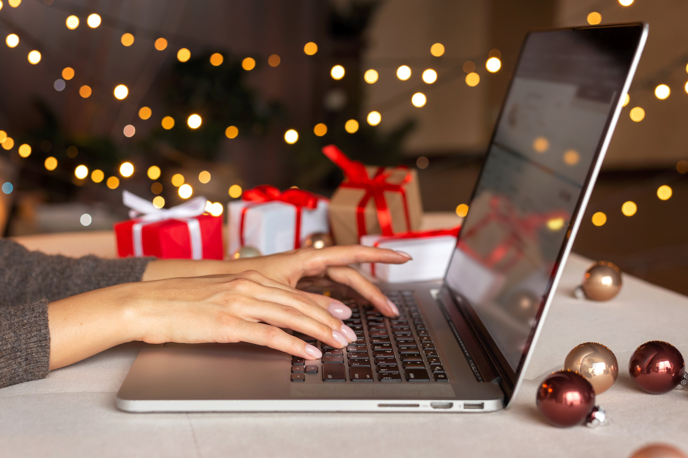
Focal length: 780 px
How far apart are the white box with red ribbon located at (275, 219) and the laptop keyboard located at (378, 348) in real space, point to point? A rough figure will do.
Estimated: 0.26 metres.

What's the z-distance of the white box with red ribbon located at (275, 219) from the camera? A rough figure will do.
0.74 metres from the camera.

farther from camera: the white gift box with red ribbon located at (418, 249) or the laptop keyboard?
It's the white gift box with red ribbon.

